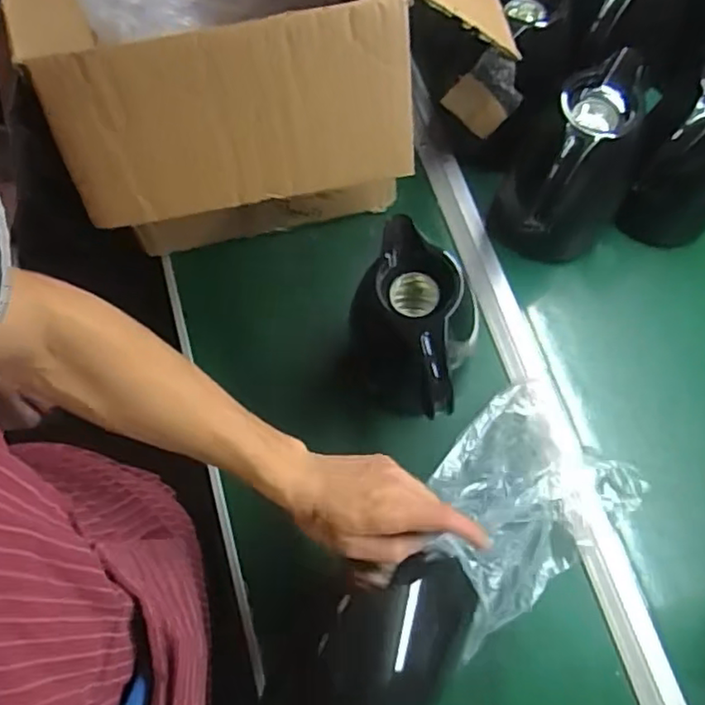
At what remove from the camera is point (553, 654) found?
0.611 m

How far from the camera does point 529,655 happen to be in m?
0.613

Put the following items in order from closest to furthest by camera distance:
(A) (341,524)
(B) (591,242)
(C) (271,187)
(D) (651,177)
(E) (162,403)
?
1. (E) (162,403)
2. (A) (341,524)
3. (C) (271,187)
4. (D) (651,177)
5. (B) (591,242)

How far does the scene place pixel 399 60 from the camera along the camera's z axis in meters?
0.519

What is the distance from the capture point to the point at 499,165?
2.495 feet

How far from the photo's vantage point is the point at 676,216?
695 millimetres

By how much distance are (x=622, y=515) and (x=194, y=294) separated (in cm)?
56.6

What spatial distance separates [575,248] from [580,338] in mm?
103

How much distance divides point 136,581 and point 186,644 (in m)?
0.066

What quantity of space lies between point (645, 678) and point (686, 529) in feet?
0.511

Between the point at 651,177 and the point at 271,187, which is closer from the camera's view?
the point at 271,187

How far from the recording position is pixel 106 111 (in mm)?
511

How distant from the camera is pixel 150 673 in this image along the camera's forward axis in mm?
462

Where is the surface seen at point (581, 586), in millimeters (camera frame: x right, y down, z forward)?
(220, 225, 622)

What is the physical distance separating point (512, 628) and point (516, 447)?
6.92 inches

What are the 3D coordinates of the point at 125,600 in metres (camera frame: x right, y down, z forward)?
(-0.152, 0.166, 0.434)

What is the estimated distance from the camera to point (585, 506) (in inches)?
24.71

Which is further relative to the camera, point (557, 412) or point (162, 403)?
point (557, 412)

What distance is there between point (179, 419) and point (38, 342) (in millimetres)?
106

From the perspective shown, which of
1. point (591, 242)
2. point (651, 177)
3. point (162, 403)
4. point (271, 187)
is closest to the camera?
point (162, 403)

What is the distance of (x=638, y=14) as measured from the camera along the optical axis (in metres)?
0.639

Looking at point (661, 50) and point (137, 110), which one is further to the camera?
point (661, 50)

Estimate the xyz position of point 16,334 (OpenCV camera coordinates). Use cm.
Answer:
(-19.0, -1.0, 36.6)
